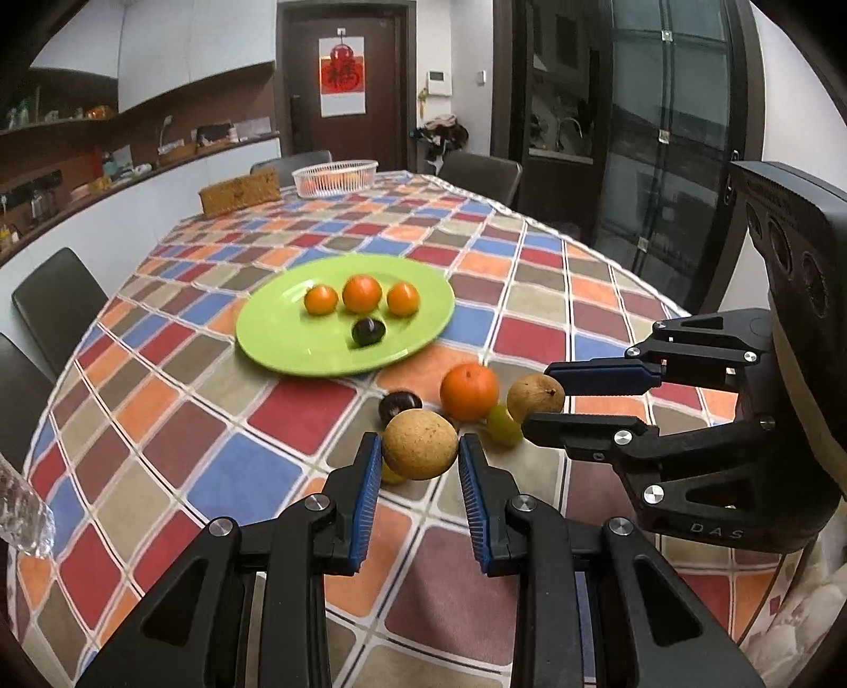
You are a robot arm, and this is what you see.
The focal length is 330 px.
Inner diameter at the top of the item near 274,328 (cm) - 19.4 cm
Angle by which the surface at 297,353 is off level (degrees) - 19°
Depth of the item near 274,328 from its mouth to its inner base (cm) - 1.6 cm
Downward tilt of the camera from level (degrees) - 38°
